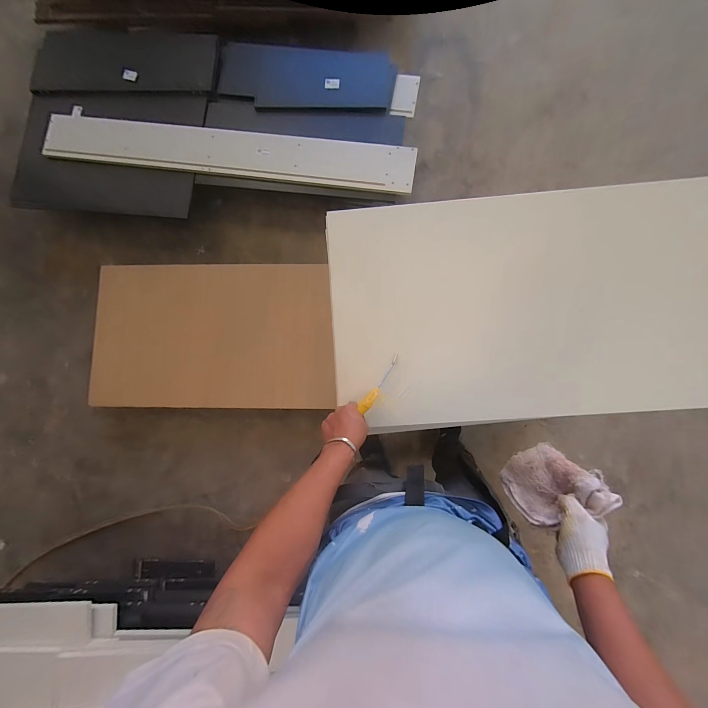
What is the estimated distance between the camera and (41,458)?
1.342 meters

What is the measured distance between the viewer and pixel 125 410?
4.330 feet

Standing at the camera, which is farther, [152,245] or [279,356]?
[152,245]

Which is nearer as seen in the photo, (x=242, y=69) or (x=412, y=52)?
(x=242, y=69)

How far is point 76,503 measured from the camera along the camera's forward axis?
1.339m

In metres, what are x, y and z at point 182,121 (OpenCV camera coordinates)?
(-0.737, -1.002, 1.297)

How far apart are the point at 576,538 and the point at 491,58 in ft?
6.093

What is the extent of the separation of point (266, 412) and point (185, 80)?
1469 millimetres

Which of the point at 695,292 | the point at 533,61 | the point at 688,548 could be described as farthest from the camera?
the point at 533,61

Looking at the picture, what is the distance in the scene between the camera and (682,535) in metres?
1.168

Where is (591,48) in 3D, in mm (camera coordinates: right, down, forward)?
(988, -1270, 1251)

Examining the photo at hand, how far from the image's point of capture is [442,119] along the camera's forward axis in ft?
4.422

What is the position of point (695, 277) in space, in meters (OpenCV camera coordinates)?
(0.787, -0.175, 0.693)

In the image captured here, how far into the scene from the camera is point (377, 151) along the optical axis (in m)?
1.183

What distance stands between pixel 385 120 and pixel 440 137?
10.98 inches

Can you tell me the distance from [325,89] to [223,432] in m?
1.496

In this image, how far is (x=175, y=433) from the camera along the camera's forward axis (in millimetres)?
1318

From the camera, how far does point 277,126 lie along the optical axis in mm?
1302

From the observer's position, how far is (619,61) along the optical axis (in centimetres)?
124.2

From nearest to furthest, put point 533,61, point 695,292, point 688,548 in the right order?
point 695,292, point 688,548, point 533,61

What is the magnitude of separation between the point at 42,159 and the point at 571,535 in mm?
2150

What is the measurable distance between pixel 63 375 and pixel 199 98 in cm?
137.3

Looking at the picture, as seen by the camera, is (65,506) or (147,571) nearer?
(147,571)
